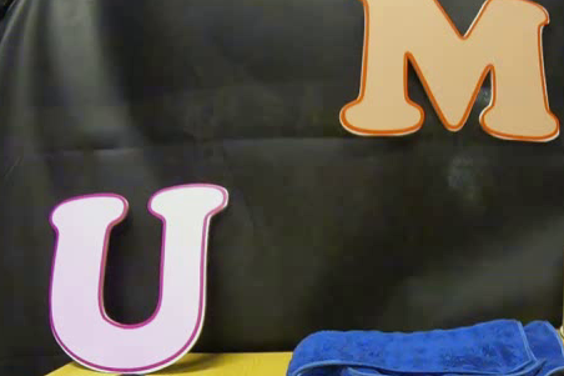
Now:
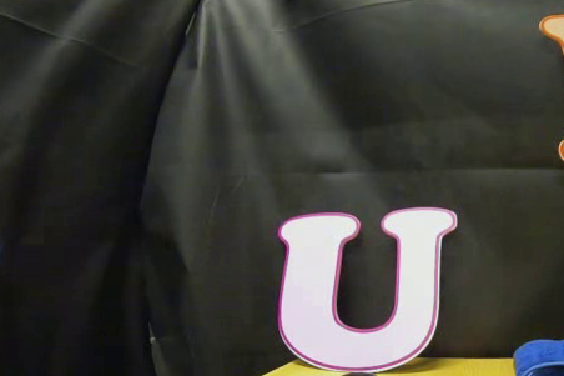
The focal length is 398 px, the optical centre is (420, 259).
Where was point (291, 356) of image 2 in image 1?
[65, 357]
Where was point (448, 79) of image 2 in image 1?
[234, 42]
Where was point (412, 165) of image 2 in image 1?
[184, 137]
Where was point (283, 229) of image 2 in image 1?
[54, 214]
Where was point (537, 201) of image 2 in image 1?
[319, 175]
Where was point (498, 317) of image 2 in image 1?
[281, 307]
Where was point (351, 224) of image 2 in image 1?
[119, 205]
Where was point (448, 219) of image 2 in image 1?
[218, 196]
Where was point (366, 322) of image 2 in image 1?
[133, 317]
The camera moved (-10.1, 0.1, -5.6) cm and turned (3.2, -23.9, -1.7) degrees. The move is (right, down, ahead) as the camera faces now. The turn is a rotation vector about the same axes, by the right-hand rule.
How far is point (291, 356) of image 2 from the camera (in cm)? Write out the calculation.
In image 1: (65, 357)
Lens distortion: too large to triangulate
Depth by eye ~ 65.4 cm
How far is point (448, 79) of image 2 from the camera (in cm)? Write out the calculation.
In image 1: (234, 42)
Lens distortion: too large to triangulate
Depth by eye ~ 64.5 cm
